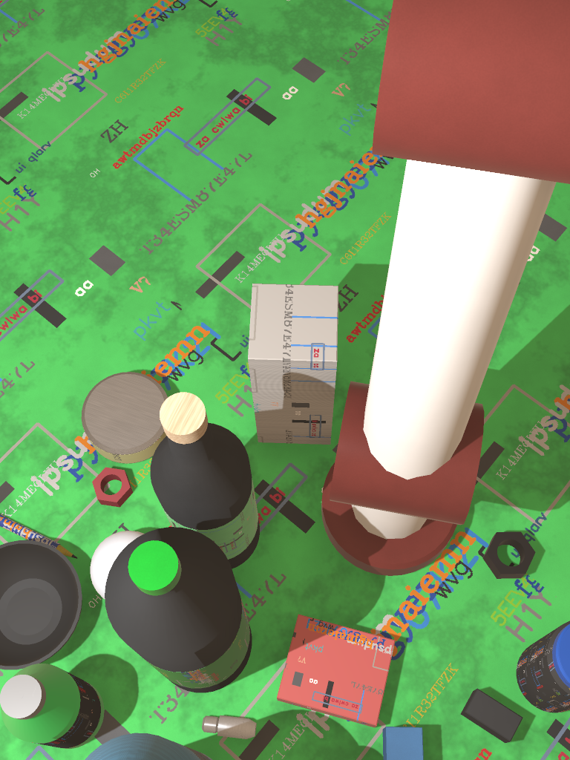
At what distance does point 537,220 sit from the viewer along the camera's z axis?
1.544 feet

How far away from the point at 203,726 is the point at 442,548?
25.9 cm

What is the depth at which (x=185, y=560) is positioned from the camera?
0.596 meters

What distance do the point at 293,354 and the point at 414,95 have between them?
38.0 cm

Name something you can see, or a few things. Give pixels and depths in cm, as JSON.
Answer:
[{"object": "can", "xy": [125, 417], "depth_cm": 90.1}, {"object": "nut", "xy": [516, 543], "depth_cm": 86.7}]

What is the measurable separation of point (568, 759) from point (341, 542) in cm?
26.4

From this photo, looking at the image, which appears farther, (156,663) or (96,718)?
(96,718)

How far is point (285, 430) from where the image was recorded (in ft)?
2.921

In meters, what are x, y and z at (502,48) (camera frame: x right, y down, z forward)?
(0.085, -0.129, 0.369)

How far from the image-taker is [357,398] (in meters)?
0.719

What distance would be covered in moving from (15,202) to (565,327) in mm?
605

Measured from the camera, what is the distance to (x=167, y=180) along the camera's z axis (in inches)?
41.34

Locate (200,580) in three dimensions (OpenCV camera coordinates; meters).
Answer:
(-0.054, 0.128, 0.603)

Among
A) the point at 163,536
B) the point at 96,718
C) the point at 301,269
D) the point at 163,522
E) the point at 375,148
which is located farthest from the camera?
the point at 301,269

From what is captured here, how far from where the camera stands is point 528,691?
80.2 centimetres

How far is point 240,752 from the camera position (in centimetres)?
81.3

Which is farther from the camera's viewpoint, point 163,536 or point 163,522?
point 163,522

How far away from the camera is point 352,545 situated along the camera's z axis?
848 millimetres
